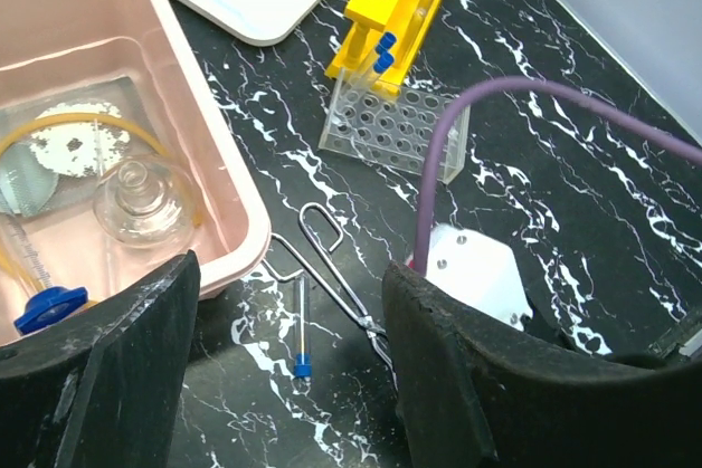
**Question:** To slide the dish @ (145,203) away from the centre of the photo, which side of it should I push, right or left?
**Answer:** right

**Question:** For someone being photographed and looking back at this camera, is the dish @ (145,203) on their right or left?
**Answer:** right

